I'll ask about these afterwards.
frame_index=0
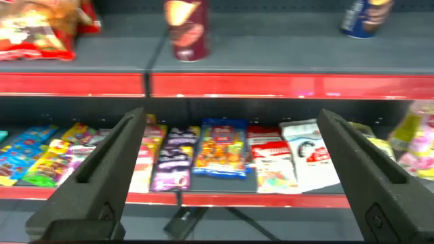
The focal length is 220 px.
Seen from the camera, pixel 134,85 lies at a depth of 38 cm.
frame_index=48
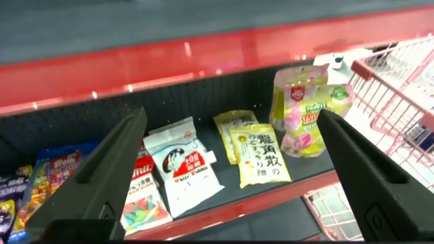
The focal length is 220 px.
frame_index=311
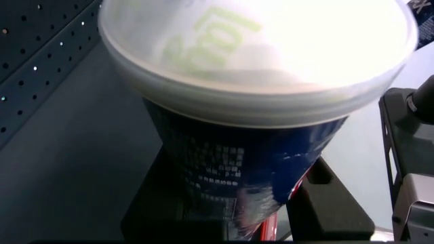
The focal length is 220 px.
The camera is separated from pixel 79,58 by 33 cm.
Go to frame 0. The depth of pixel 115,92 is 39 cm.
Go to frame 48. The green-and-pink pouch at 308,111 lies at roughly 54 cm from the camera.
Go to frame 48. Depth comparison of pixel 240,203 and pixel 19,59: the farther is pixel 240,203.
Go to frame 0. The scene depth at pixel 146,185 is 68 cm.
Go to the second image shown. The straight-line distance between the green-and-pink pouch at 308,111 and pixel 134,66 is 45 cm.
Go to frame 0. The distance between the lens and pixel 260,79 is 37 cm.
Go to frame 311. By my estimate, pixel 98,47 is 36 cm from the camera.
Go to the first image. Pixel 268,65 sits 38 cm from the camera.
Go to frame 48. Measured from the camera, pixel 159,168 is 55 cm away.
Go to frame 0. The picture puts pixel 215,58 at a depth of 40 cm.
